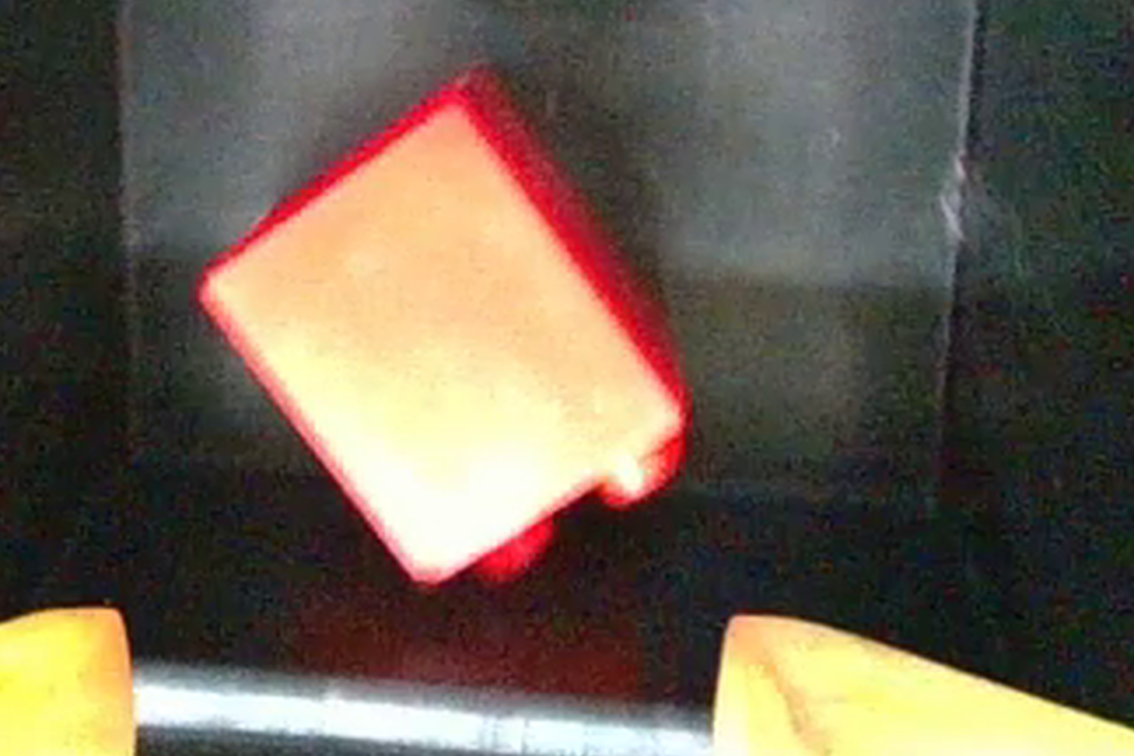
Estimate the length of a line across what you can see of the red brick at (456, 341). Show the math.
Actual span ≈ 4.0 cm
Edges: (330, 169), (575, 502)
Span in pixels = sqrt((575 - 330)^2 + (502 - 169)^2) = 413 px
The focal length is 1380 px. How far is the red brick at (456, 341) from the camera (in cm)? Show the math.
Distance from the camera = focal length * actual span / span in pixels = 1380 * 4.0 / 413 = 13.4 cm
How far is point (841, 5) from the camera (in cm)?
15.2
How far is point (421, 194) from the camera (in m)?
0.13
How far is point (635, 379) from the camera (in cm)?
13.1
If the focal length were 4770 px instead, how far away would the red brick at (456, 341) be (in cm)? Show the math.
Distance from the camera = focal length * actual span / span in pixels = 4770 * 4.0 / 413 = 46.2 cm
